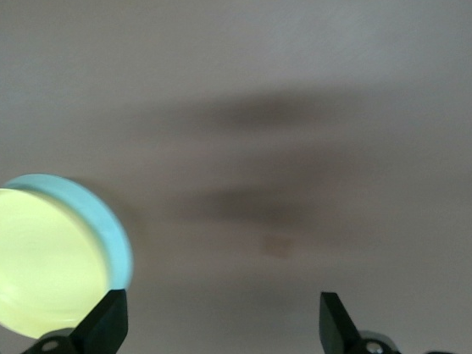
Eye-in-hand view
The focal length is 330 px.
I'm aiming for the yellow plate at pixel (41, 275): left or right from here? Answer: left
Along the tool's pointing axis, how far past the tip is the yellow plate at pixel (41, 275), in millimetres? Number only. Answer: 200
